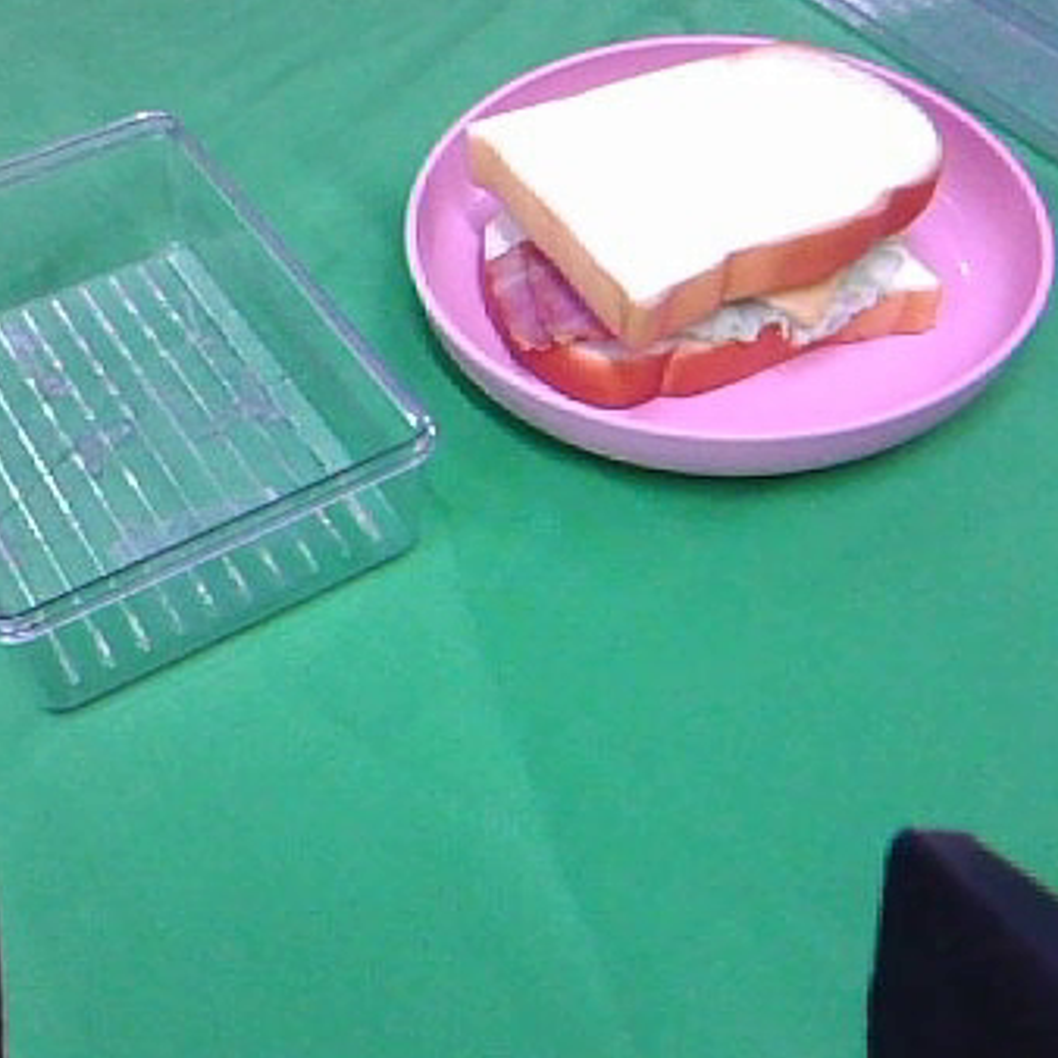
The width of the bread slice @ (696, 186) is 13.5 centimetres.
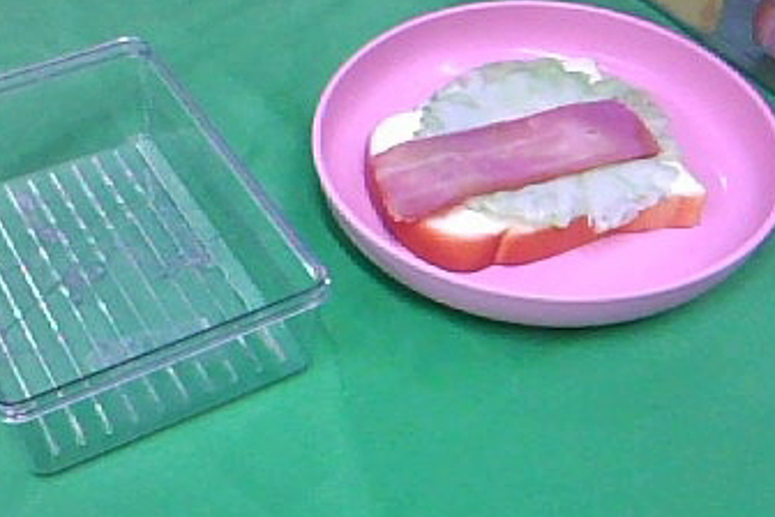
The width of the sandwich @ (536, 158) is 14.2 centimetres.
